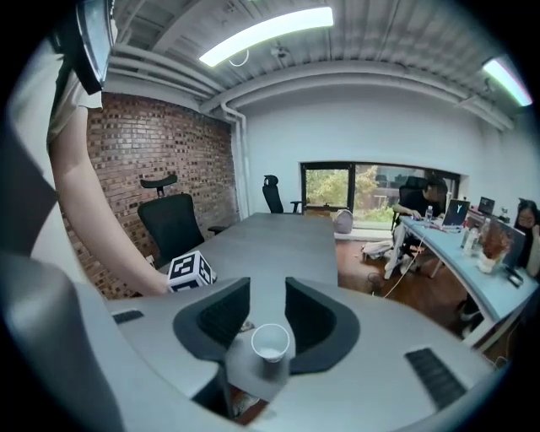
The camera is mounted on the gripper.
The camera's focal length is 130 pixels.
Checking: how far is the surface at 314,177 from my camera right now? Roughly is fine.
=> 195 cm
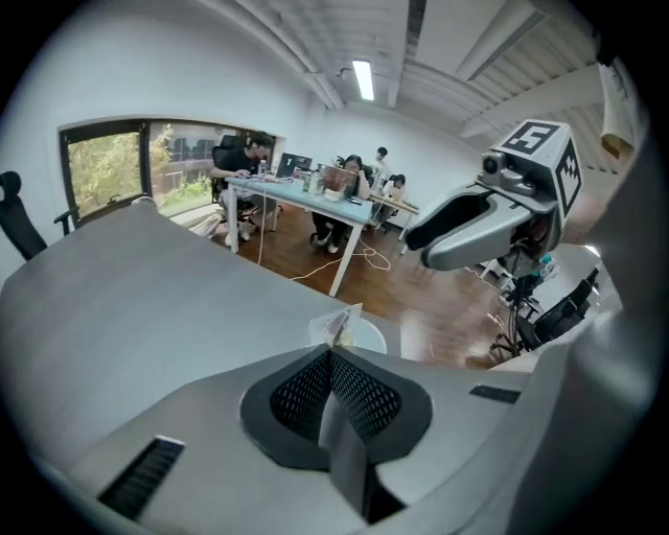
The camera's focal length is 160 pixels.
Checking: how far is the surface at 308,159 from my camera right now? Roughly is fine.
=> 270 cm
